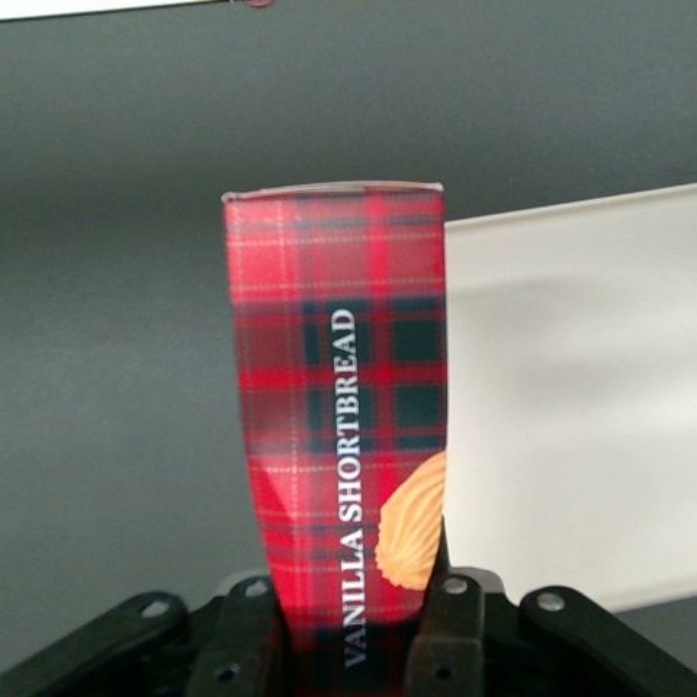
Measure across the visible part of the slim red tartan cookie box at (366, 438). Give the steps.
Physical size ≈ 3.6 cm
Edge pixels: (246, 442), (445, 436)
Apparent size = sqrt((445 - 246)^2 + (442 - 436)^2) = 199 px
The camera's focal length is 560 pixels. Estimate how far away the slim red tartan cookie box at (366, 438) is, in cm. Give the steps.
Distance = focal length * physical size / apparent size = 560 * 3.6 / 199 = 10.1 cm
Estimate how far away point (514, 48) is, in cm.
35.9
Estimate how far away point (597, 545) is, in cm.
37.9
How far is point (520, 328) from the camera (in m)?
0.367
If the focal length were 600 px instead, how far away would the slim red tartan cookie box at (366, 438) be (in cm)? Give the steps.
Distance = focal length * physical size / apparent size = 600 * 3.6 / 199 = 10.9 cm
